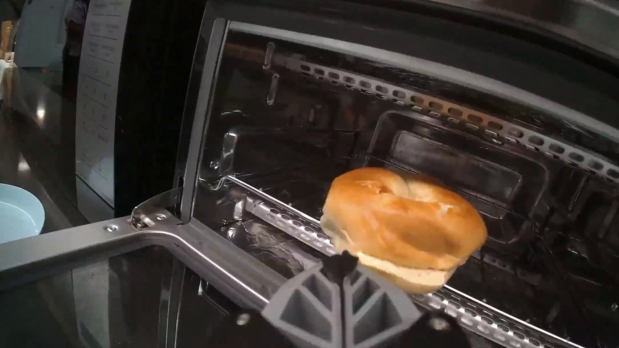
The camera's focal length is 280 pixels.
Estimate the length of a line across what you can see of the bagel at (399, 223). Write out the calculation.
Actual span ≈ 8.0 cm
Endpoints: (331, 184), (465, 262)
Span in the image = √((465 - 331)² + (262 - 184)²) = 155 px
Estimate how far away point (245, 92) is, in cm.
21.5
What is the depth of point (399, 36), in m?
0.128
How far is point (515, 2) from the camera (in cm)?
9.3
